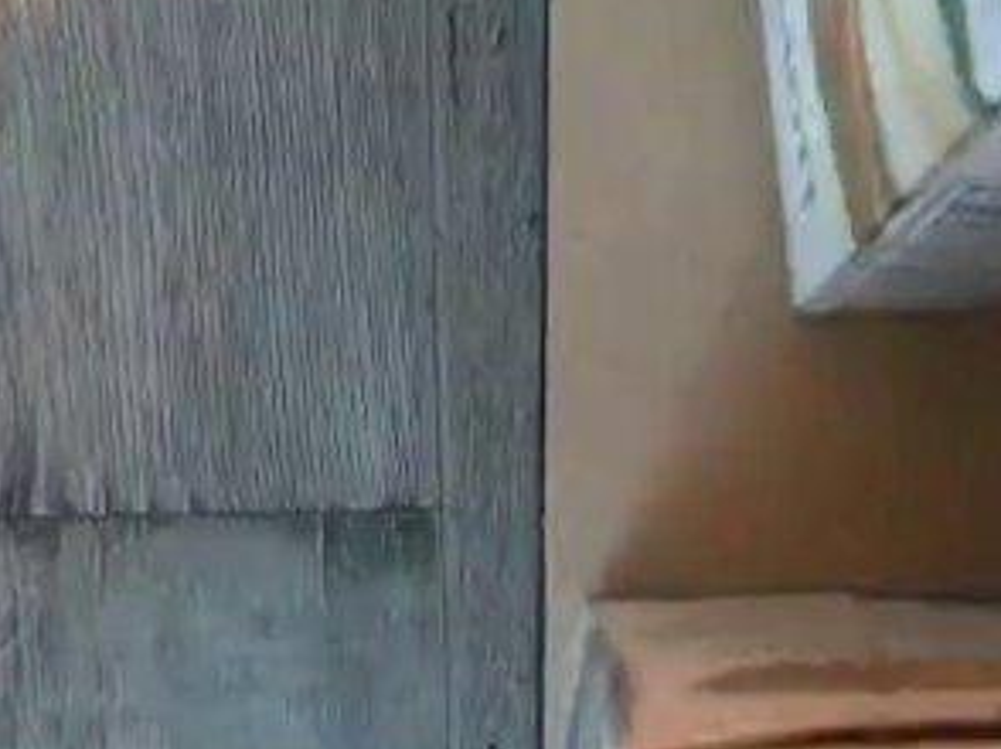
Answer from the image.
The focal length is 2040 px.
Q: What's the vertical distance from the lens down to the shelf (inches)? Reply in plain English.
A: It's 12.1 inches up.
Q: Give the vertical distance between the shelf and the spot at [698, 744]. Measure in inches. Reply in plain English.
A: It's 7.8 inches up.
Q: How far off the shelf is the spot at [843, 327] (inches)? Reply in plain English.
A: It's 0.0 inches up.
